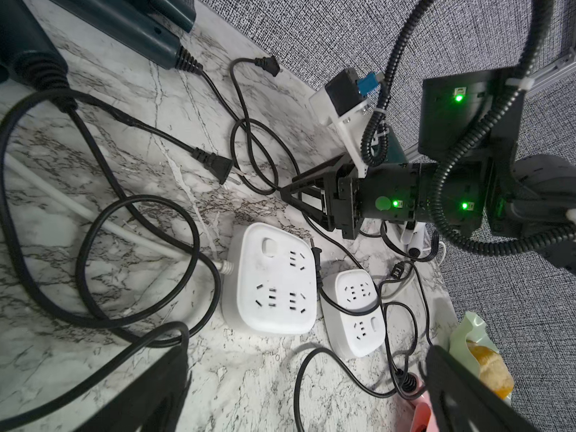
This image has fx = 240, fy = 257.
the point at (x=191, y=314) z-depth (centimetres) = 19.8
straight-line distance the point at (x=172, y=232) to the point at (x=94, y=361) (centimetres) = 9.3
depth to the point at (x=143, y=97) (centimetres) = 23.6
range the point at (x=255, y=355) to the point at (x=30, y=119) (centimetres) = 23.4
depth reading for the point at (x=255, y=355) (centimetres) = 22.0
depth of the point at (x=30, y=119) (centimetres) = 17.5
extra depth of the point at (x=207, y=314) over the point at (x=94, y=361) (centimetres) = 3.9
